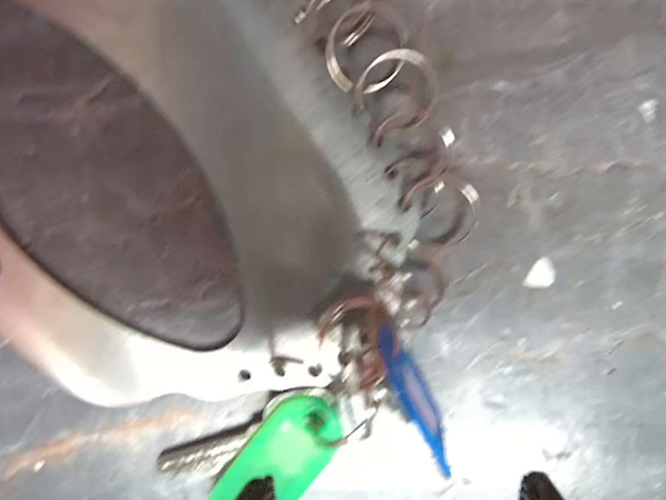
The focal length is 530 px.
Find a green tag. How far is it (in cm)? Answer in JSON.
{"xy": [290, 450], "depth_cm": 15.7}
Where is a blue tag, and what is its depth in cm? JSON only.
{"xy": [411, 390], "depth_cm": 16.3}
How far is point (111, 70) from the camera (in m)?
0.146
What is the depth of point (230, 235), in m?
0.153
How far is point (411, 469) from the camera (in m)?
0.166
